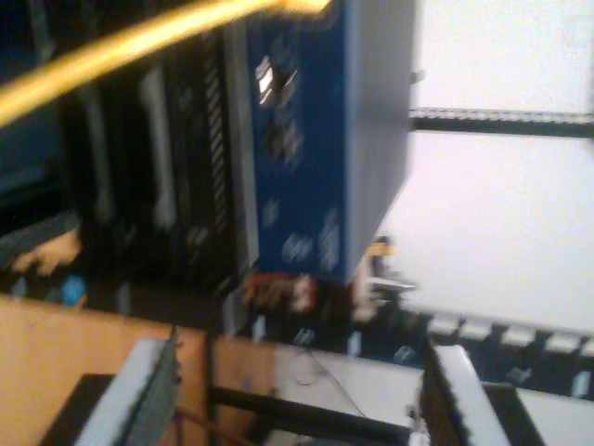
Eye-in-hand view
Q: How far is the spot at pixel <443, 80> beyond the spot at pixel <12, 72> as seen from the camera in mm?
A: 536mm.
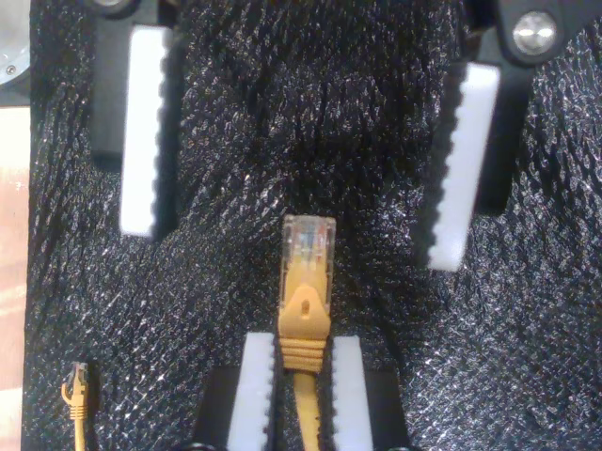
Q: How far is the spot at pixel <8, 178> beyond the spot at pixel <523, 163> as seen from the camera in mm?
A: 65mm.
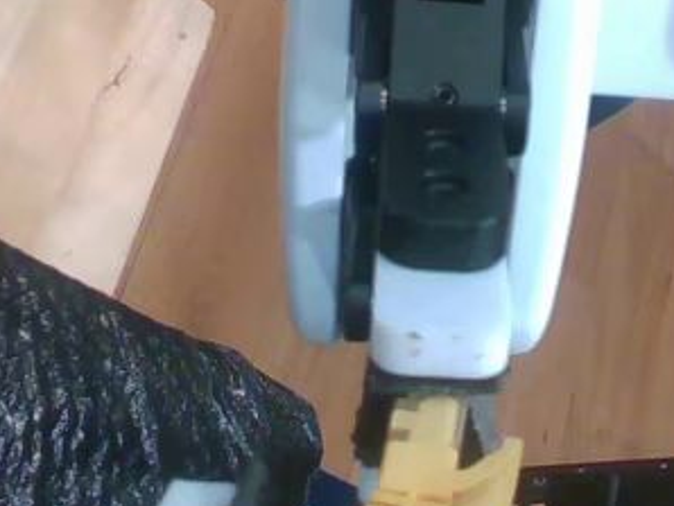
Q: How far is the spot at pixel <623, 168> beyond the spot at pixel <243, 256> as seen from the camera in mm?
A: 526mm.
